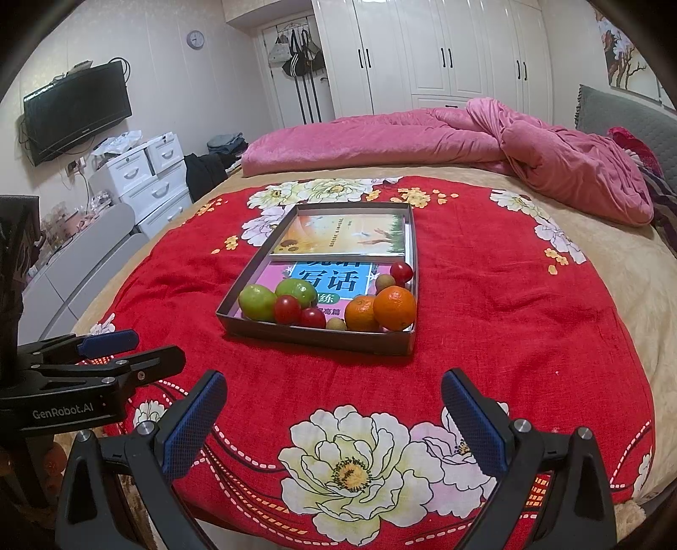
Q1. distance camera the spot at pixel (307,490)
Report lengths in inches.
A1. approx. 6.7 inches

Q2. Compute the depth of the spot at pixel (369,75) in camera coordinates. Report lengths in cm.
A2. approx. 184.8 centimetres

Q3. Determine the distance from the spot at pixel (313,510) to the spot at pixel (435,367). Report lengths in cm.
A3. approx. 17.0 centimetres

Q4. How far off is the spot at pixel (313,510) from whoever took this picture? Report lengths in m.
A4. approx. 0.158 metres

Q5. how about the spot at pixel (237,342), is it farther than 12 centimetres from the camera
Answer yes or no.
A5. yes

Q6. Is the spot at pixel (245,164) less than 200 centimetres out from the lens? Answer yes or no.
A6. yes

